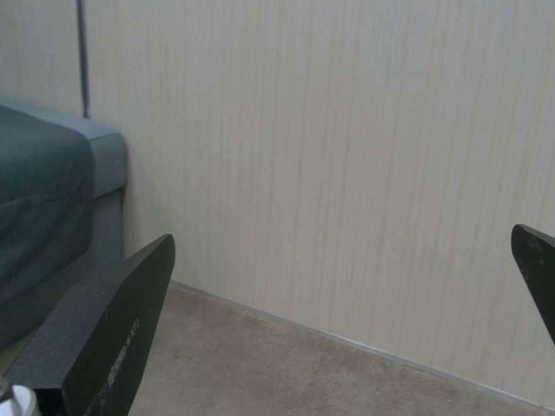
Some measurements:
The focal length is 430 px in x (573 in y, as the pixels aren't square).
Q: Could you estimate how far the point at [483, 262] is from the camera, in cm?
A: Approx. 72.0 cm
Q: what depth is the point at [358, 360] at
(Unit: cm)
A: Approx. 83.1 cm
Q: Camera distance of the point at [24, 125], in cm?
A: Approx. 87.5 cm
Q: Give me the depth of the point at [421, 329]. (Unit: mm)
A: Approx. 822 mm
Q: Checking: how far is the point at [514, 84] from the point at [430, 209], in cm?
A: Approx. 20.2 cm
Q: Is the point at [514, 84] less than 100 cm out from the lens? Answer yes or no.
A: Yes
